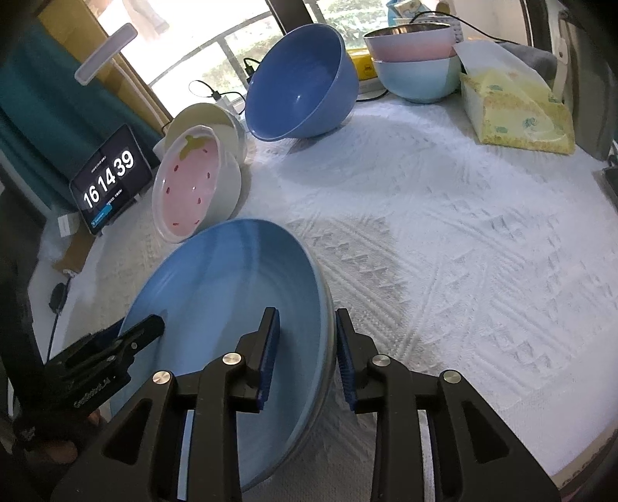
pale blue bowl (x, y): <420, 80>
